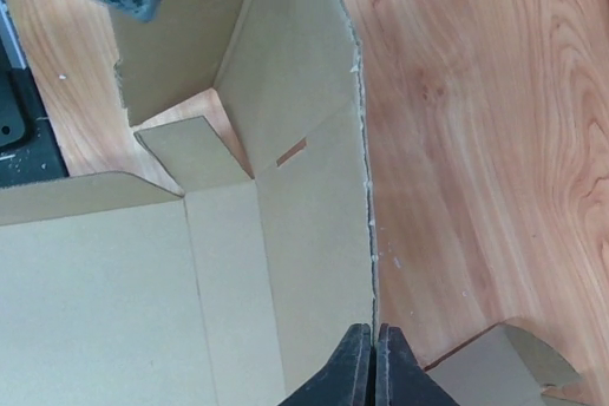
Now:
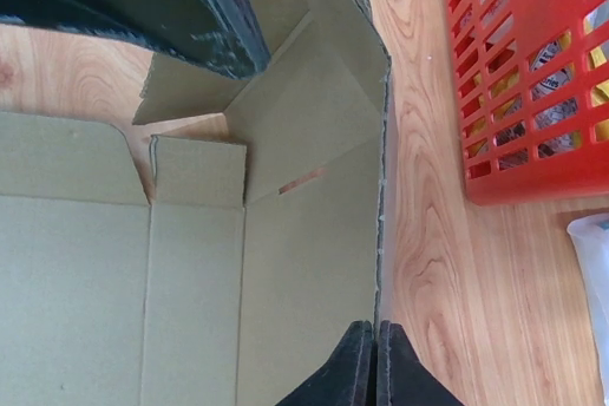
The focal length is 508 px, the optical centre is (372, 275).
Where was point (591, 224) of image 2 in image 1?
out of view
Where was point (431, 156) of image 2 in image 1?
[588, 68]
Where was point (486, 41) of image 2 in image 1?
out of view
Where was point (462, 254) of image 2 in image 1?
out of view
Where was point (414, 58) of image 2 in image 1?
out of view
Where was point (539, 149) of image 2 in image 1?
out of view
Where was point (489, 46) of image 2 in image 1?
out of view
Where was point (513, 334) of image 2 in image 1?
out of view
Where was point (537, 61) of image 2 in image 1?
out of view
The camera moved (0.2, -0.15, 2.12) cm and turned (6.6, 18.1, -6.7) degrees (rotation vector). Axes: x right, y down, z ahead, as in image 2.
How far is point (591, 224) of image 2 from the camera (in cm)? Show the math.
In image 1: out of view, so can't triangulate
Depth by eye ~ 38.0 cm
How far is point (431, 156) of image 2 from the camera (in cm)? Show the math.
In image 1: (588, 68)
Lens distortion: small
Without the rotation = (588, 68) rotated by (-6.6, -18.1, 6.7) degrees = (428, 162)
Shift in y = 162 - 156 = 6 px, too small to triangulate
Depth by eye ~ 37.6 cm
